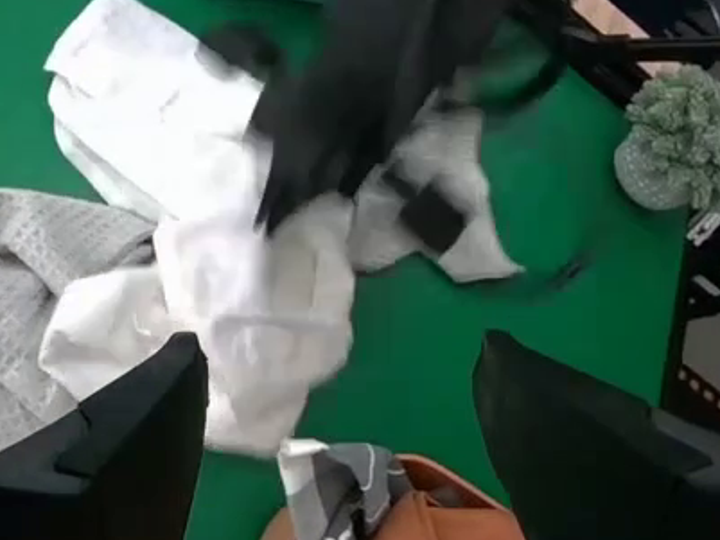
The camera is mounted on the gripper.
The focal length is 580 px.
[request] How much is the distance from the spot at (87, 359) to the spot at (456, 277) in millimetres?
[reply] It's about 327 mm.
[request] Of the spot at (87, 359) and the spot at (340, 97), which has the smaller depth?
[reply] The spot at (340, 97) is the nearer one.
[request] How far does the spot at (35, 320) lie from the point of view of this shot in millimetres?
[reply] 310 mm.
